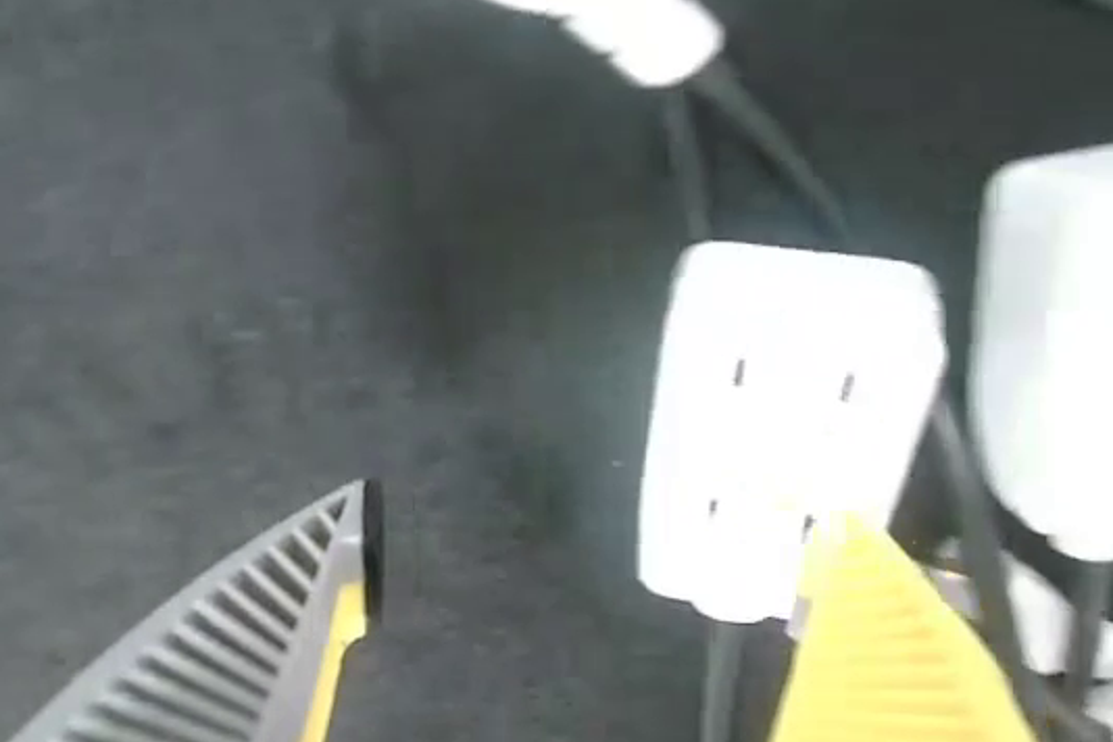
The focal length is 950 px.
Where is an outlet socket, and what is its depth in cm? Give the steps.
Pixel: (778, 419)
Edges: (651, 418), (911, 456)
Apparent size = √((911 − 651)² + (456 − 418)²) = 263 px
True size ≈ 3.2 cm
Distance from the camera = focal length × true size ÷ apparent size = 950 × 3.2 ÷ 263 = 11.6 cm
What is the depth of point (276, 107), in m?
0.124
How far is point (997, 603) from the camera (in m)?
0.139
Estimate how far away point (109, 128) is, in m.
0.125
